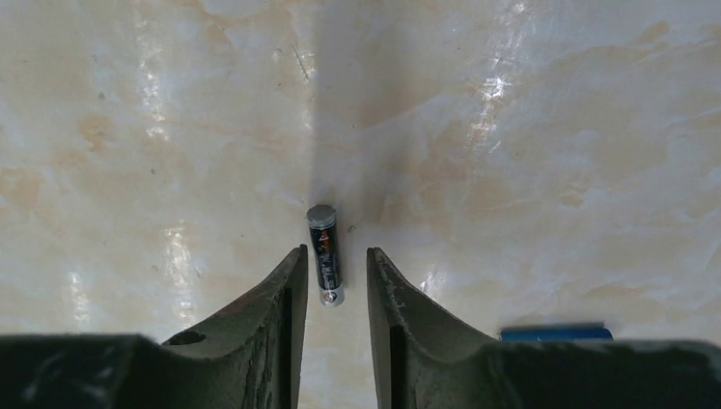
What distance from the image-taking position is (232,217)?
158mm

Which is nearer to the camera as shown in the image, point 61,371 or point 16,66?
point 61,371

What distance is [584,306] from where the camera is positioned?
0.553ft

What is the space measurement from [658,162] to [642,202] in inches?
0.58

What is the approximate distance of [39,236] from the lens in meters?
0.171

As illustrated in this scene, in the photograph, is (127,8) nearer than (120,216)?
Yes

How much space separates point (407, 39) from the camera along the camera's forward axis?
0.119 m

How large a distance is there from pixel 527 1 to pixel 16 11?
0.150 meters

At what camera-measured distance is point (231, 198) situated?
0.153 metres

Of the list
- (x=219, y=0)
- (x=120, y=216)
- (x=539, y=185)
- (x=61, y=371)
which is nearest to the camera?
(x=61, y=371)

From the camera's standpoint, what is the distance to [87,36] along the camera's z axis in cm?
12.5

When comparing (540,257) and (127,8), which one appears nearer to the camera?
(127,8)

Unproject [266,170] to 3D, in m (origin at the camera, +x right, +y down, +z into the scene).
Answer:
(-0.033, -0.012, 0.146)

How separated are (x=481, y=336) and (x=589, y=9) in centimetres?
9.2

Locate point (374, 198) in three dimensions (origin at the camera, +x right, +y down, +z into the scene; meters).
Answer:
(0.005, -0.002, 0.149)

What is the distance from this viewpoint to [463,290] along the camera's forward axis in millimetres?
169

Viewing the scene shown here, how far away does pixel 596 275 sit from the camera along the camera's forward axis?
16.0 cm

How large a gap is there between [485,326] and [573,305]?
35 millimetres

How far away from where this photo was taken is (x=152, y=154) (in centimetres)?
14.5

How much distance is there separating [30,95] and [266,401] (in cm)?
13.7

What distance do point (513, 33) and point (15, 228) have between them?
0.669 feet

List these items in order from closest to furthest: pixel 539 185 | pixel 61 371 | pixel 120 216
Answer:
pixel 61 371
pixel 539 185
pixel 120 216

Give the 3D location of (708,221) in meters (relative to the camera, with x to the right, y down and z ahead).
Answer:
(0.118, 0.006, 0.144)
